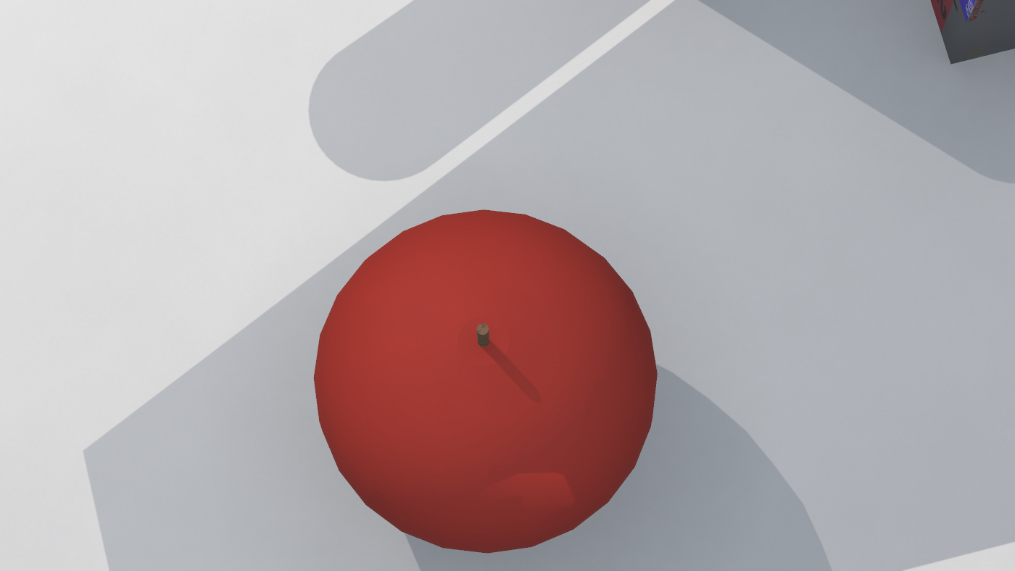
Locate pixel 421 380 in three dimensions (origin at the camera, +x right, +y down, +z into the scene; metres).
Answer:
(-0.018, 0.020, 0.607)

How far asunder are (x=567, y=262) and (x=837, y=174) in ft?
0.328

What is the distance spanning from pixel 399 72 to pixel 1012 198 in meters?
0.153

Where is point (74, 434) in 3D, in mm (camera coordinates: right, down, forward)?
(-103, 35, 675)

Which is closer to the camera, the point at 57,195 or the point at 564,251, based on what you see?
the point at 564,251

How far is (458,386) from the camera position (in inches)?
23.85

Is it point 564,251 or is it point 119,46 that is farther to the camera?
point 119,46

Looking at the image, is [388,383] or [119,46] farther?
[119,46]

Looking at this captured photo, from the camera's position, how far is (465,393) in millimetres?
606

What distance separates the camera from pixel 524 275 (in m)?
0.614

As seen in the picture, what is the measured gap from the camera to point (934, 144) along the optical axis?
27.31 inches

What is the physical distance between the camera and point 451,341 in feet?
1.994

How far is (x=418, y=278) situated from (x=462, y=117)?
9.0cm

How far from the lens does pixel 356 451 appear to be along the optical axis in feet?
2.034

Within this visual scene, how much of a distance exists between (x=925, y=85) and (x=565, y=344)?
0.140 meters

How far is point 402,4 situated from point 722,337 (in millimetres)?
116

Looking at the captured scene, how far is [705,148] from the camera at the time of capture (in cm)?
69.4

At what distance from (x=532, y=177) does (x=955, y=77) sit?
10.7cm

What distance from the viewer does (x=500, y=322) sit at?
0.608 metres

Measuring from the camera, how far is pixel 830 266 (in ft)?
2.249

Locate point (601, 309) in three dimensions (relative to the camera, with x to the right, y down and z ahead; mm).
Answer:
(20, 5, 619)
